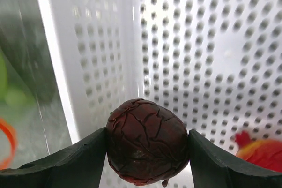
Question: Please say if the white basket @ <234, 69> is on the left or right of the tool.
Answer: Should be right.

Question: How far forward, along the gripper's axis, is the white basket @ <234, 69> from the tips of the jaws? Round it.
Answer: 0.06 m forward.

